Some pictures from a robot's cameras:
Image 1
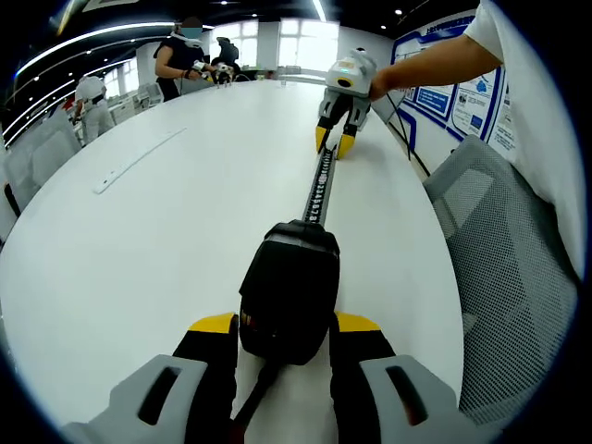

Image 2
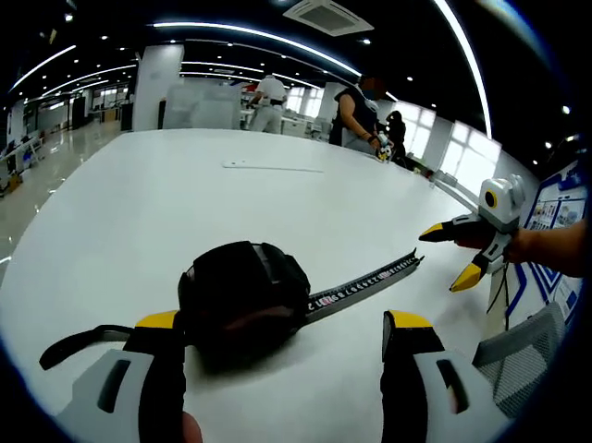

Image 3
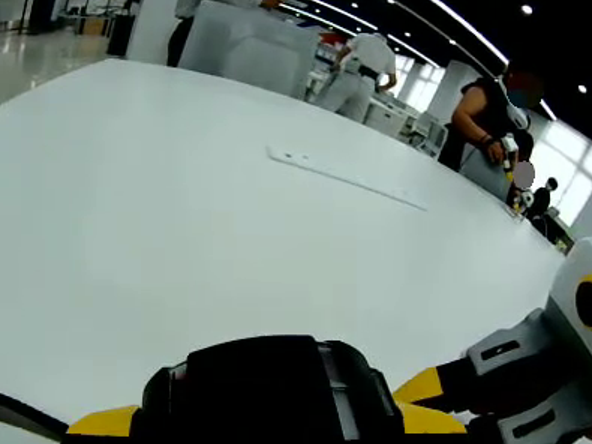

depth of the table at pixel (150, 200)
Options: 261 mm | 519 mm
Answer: 261 mm
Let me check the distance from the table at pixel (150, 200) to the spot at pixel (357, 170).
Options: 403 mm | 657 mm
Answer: 403 mm
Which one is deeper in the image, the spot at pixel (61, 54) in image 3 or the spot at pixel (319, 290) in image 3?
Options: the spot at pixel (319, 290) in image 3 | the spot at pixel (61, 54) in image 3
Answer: the spot at pixel (61, 54) in image 3
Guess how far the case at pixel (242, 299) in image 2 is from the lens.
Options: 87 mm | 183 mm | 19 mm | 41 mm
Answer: 87 mm
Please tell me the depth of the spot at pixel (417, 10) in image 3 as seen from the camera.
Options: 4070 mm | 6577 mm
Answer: 4070 mm
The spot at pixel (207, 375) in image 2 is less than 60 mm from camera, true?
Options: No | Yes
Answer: No
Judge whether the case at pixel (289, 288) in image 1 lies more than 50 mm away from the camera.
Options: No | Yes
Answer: Yes
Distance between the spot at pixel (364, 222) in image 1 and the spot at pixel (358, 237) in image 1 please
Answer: 29 mm.
